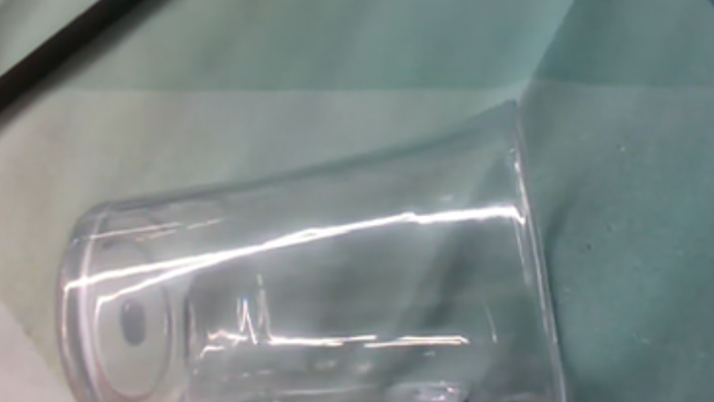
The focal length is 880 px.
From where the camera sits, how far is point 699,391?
0.886ft

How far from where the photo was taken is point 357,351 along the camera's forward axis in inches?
10.70

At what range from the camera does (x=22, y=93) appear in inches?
13.96

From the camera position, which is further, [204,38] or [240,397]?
[204,38]

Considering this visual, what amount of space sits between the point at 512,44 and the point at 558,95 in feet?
0.089

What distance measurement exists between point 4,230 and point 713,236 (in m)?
0.250

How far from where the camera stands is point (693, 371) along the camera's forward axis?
10.73 inches

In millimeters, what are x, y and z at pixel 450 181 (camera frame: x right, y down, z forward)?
(31, -6, 289)

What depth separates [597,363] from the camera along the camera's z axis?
0.914 feet

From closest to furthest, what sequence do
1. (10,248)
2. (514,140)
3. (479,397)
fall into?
(479,397)
(514,140)
(10,248)

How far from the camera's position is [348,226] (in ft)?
0.932

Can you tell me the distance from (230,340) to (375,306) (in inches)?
1.76

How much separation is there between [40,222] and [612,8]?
22.4 centimetres

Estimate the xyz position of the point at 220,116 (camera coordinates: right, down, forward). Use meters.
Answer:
(-0.051, -0.032, 0.337)

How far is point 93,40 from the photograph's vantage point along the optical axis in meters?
0.360

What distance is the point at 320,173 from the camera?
316 millimetres

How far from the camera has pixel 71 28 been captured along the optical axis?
350 mm

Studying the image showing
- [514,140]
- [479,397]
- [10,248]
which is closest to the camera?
[479,397]

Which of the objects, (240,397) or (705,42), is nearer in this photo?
(240,397)

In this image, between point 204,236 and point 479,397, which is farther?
point 204,236

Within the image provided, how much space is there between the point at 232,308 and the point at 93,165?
3.86 inches

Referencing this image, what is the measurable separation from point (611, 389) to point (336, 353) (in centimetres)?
8.7

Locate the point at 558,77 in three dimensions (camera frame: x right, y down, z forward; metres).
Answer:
(0.073, -0.045, 0.317)
